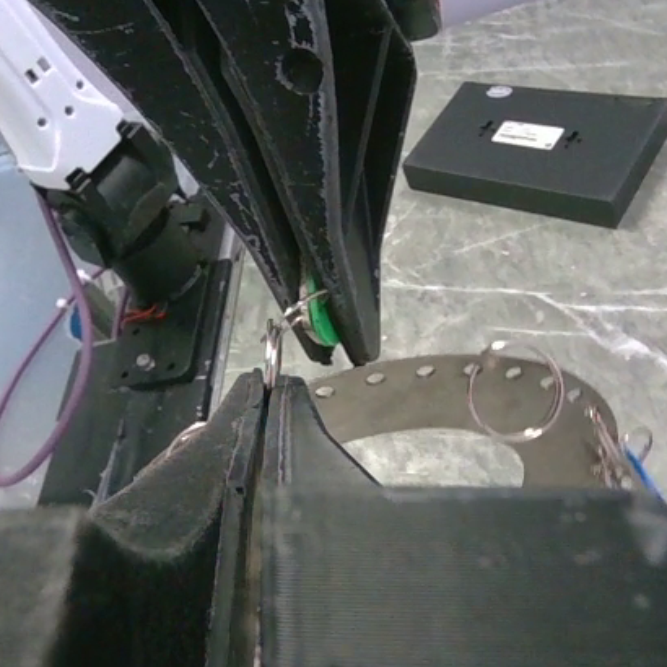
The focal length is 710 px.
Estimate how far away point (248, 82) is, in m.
0.130
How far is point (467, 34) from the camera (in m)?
0.653
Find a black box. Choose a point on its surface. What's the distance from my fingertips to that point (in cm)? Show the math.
Where the fingertips would meet: at (275, 391), depth ~ 14.9 cm
Black box: at (531, 150), depth ~ 48.9 cm
Forward = object depth - fingertip depth = 48.9 - 14.9 = 34.0 cm
Right of the fingertips ~ 16.5 cm
Down from the fingertips ~ -12.4 cm
Distance = sqrt(forward**2 + right**2 + down**2) = sqrt(34.0**2 + 16.5**2 + (-12.4)**2) = 39.8 cm
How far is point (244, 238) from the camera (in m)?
0.158
